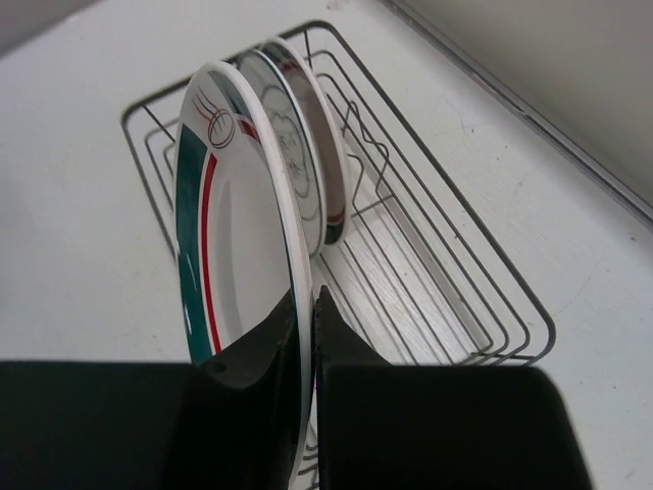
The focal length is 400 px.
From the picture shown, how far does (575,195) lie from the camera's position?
46.4 centimetres

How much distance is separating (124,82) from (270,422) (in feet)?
2.113

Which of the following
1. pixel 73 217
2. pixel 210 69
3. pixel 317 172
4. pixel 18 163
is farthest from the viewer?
pixel 18 163

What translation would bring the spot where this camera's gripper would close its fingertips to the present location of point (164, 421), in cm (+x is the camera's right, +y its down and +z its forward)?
(-0.7, -0.2, -11.6)

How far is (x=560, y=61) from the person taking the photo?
0.433m

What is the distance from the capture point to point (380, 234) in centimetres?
46.7

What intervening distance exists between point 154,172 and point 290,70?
286 millimetres

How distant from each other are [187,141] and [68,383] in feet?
0.730

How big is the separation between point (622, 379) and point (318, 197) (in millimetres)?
355

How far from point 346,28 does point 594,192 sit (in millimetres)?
399

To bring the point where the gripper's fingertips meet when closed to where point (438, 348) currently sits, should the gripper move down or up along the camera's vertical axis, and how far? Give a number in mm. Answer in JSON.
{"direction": "down", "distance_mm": 86}

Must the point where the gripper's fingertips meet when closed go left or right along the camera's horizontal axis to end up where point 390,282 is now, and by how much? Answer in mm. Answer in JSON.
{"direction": "right", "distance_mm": 77}

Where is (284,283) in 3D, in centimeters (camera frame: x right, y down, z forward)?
(-2.3, 1.7, 21.1)

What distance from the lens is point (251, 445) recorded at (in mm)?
58

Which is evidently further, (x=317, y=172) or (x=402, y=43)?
(x=402, y=43)

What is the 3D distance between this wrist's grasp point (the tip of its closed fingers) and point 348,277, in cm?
30.4

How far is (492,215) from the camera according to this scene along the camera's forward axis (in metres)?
0.463

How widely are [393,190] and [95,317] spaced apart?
0.381 m

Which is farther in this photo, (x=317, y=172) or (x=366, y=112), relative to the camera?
(x=366, y=112)

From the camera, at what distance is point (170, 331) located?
17.62 inches

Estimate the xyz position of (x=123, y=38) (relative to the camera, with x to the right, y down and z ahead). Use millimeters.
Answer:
(-312, -327, 608)

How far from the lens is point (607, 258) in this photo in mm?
436

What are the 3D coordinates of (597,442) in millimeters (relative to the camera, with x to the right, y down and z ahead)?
(259, 183, 378)

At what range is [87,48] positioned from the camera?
60.7cm

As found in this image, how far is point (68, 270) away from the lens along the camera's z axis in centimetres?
48.3

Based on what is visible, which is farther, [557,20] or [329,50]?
[329,50]

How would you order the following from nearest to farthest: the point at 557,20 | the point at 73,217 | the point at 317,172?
the point at 317,172
the point at 557,20
the point at 73,217
